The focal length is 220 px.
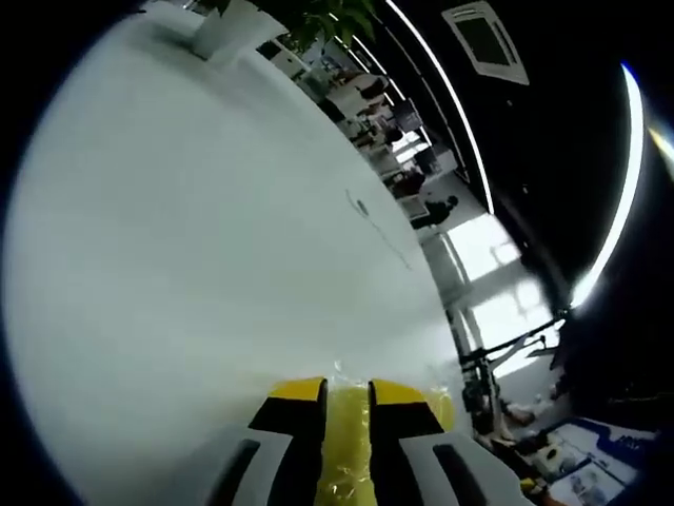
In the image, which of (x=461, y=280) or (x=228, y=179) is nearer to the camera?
(x=228, y=179)

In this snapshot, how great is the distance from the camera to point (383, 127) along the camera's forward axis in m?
2.66

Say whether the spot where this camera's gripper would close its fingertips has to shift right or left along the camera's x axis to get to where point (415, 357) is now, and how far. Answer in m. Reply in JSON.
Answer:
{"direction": "right", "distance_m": 0.118}

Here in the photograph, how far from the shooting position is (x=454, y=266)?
1.12 metres

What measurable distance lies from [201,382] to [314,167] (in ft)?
1.13

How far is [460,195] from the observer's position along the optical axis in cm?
526.2

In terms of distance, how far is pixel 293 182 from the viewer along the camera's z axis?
0.827 ft

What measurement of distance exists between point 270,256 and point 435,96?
18.447 feet

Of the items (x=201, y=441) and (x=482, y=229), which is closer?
(x=201, y=441)

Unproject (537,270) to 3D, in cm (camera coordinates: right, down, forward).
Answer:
(417.3, -11.2, 360.4)

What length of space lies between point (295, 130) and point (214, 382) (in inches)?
16.37

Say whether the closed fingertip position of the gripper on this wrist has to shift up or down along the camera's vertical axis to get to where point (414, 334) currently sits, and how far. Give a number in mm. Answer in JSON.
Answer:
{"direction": "down", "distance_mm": 62}

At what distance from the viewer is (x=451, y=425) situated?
25.8 cm

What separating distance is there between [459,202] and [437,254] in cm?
504.0

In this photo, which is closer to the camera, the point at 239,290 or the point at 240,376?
the point at 240,376

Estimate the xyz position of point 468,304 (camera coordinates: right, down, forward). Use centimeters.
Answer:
(261.9, 62.7, 436.3)

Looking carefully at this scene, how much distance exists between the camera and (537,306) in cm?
340.2

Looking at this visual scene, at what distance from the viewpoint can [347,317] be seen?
22.7cm

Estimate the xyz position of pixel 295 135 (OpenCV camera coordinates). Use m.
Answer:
(-0.094, -0.249, 0.333)

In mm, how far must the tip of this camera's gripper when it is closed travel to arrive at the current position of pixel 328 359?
55

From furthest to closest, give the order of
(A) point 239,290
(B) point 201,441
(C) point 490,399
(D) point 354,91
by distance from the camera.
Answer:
(D) point 354,91
(C) point 490,399
(A) point 239,290
(B) point 201,441

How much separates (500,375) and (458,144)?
5390 millimetres

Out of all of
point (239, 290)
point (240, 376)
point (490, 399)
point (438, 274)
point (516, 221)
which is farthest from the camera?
point (516, 221)

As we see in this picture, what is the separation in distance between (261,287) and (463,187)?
6.57 metres

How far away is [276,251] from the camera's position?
0.18 m

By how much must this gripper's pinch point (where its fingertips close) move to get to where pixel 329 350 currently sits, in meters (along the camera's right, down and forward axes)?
(-0.014, 0.012, 0.055)

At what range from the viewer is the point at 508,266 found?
409.7 centimetres
